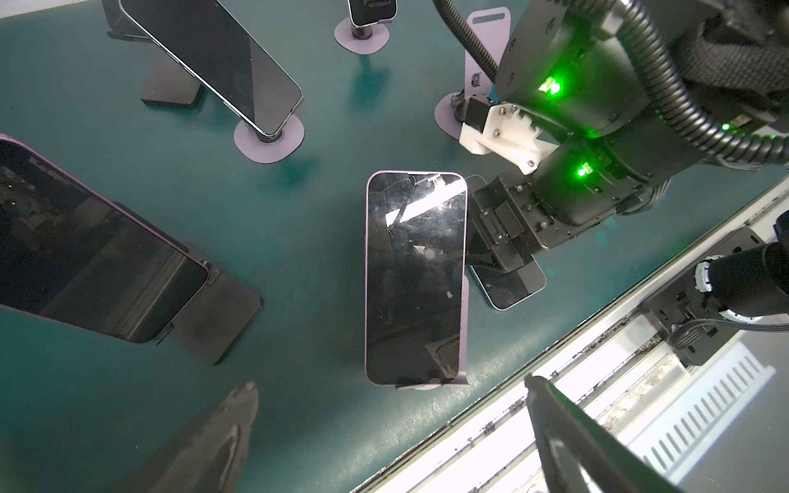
Is the purple-edged phone near [94, 271] a place that the lilac stand near [264, 153] reaches by moving closer to the camera or farther from the camera?
Answer:
Closer.
In terms of the image's left and right, which way does the lilac stand near [264, 153] go to reach the purple-edged phone near [94, 271]?
Answer:
Left.
If someone slid the purple-edged phone near [94, 271] over to the lilac stand near [264, 153], would it travel up or down in the frame?
Answer:
Up.
